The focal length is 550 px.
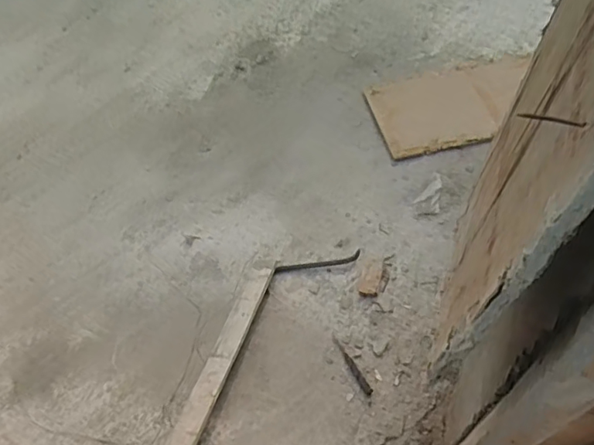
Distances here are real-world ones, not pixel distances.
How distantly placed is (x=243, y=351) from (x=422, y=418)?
1.673 feet

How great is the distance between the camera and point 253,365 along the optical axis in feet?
5.01

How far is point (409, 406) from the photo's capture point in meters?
1.40

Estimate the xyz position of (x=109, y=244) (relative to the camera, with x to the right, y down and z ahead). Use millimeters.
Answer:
(-629, 74, 1834)

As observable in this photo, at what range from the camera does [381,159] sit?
1.87m

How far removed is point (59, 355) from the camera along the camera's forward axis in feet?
5.43

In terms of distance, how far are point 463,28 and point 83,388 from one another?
197.5 centimetres

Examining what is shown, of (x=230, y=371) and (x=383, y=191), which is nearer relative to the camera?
(x=230, y=371)

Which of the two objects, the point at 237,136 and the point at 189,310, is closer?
the point at 189,310

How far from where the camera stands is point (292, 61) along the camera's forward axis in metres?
2.28

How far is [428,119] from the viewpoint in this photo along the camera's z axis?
1.93m

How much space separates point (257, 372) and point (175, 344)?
26.3 cm

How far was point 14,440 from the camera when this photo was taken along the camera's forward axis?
1.52 meters

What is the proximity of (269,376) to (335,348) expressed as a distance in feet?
0.65

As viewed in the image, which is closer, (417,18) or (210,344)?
(210,344)

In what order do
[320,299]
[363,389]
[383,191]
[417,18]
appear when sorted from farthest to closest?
[417,18], [383,191], [320,299], [363,389]

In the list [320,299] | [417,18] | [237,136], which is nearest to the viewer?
[320,299]

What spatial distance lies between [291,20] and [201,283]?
1345 mm

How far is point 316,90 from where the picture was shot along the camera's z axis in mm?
2133

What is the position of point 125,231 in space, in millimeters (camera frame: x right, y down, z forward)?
(-582, 30, 1857)

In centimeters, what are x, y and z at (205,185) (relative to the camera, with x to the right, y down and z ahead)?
(-32.1, -13.1, 191.3)

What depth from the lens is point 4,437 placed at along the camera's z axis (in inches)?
60.73

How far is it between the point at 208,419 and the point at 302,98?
1237mm
